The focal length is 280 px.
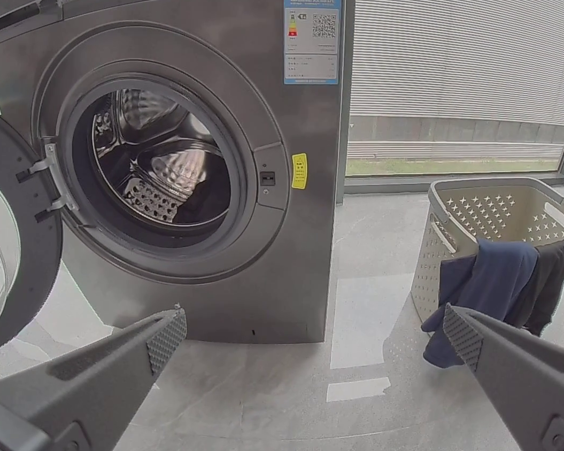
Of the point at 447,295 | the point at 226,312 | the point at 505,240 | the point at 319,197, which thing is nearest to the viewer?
the point at 319,197

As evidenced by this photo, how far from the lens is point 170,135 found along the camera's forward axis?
2.172ft

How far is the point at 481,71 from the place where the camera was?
35.94 inches

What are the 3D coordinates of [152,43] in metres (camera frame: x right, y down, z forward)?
(-0.171, -0.223, 0.288)

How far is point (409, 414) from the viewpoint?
514mm

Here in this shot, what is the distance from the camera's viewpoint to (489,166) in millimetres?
1217

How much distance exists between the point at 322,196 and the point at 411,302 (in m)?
0.536

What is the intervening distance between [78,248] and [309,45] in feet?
1.905

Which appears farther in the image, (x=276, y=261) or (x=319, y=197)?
(x=276, y=261)

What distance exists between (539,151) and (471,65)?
0.747 meters

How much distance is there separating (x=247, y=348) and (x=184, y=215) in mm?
359

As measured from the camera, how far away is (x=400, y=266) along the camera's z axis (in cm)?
86.6

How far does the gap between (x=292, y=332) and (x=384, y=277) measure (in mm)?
365

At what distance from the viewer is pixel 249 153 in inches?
14.92

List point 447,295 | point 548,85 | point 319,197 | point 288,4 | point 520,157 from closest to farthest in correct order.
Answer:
point 288,4
point 319,197
point 447,295
point 548,85
point 520,157

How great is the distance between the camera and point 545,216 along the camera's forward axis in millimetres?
556

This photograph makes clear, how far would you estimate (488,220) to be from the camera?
66.2 centimetres

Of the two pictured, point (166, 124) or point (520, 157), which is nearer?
point (166, 124)

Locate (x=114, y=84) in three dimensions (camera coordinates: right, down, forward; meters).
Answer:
(-0.236, -0.182, 0.319)

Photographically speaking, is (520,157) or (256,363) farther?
(520,157)

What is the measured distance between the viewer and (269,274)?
1.688 feet

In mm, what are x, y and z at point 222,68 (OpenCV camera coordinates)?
(-77, -191, 304)

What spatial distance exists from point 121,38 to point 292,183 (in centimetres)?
31.0
